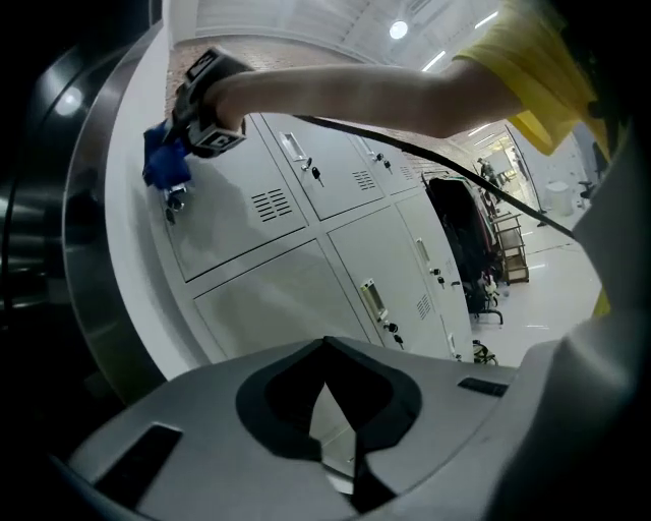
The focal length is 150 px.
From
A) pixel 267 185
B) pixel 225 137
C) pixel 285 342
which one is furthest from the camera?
pixel 267 185

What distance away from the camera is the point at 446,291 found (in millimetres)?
525

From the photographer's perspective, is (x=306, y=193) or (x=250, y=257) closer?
(x=250, y=257)

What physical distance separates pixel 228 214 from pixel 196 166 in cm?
14.2

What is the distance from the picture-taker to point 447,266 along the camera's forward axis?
55.9cm

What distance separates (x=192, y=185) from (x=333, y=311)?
38.7 centimetres

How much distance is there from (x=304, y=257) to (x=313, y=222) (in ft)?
0.27

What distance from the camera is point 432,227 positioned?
0.56 meters

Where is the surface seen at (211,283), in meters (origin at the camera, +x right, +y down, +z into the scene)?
(-0.196, 0.040, 0.225)

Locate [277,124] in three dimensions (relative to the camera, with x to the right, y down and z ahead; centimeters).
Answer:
(-13.4, -37.4, 33.2)

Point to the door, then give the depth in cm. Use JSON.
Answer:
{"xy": [238, 210], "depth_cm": 26.4}

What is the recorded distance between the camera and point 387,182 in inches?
18.55

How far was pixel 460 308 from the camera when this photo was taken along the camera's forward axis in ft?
1.88

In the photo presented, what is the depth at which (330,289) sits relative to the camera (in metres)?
0.32

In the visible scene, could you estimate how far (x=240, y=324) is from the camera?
0.23 m

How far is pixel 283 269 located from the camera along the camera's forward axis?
284mm

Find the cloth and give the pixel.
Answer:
(161, 166)

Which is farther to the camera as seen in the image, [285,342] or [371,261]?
[371,261]

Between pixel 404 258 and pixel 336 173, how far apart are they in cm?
31.6
